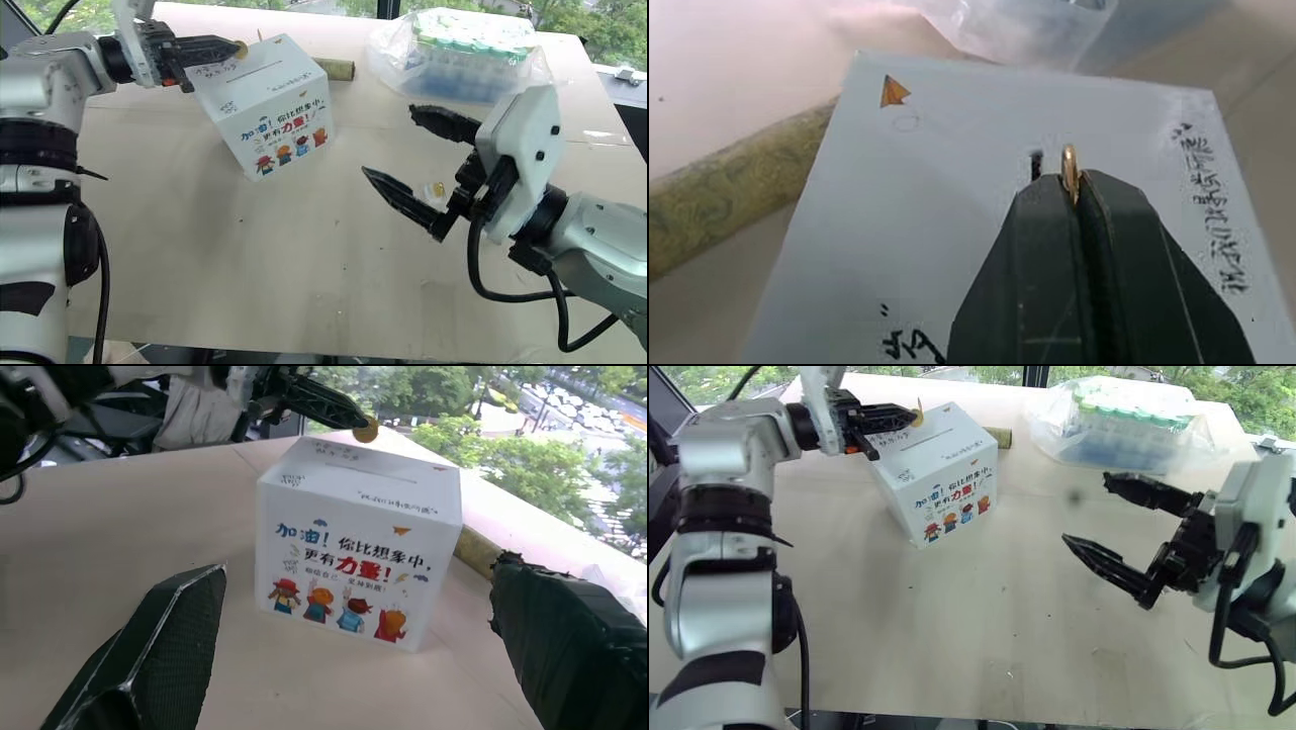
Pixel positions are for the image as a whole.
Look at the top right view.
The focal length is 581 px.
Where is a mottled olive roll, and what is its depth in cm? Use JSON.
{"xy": [667, 223], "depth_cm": 25.5}
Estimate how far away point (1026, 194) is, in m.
0.090
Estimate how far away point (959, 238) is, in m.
0.133
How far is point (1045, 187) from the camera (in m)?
0.094
